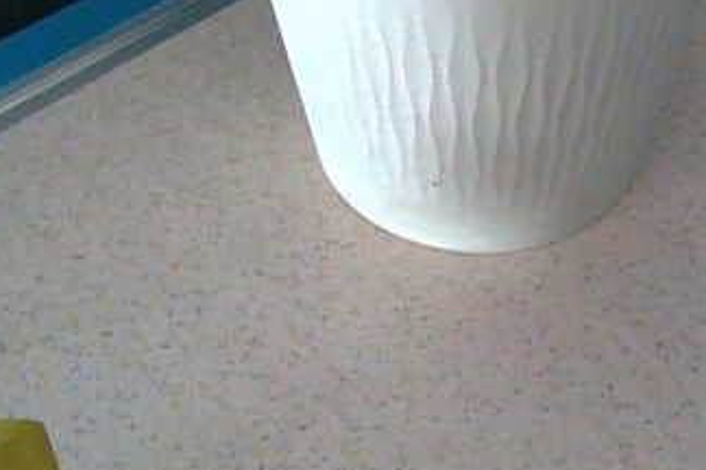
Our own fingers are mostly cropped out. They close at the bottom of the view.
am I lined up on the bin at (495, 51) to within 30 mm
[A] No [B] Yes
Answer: A
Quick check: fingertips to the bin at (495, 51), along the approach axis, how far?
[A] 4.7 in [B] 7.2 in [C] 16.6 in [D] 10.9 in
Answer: D
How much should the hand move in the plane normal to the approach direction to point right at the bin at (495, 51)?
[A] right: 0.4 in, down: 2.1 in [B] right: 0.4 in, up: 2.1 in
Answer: A
